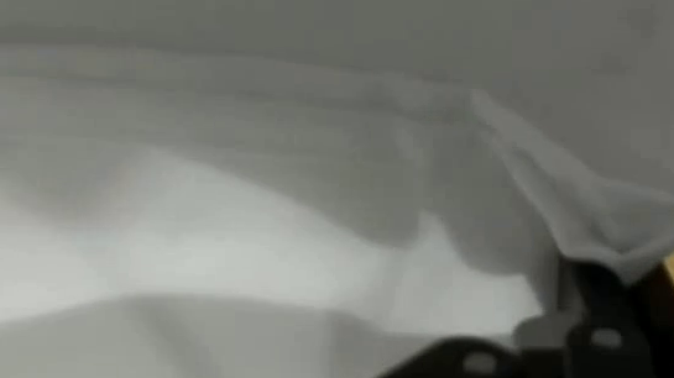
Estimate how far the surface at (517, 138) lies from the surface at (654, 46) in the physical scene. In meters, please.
0.029 meters

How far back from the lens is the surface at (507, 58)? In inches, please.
6.2 inches

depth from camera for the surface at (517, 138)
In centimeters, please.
15.5 centimeters

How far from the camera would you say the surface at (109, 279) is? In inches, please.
6.4 inches

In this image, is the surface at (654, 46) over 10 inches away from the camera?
no

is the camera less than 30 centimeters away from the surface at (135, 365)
yes

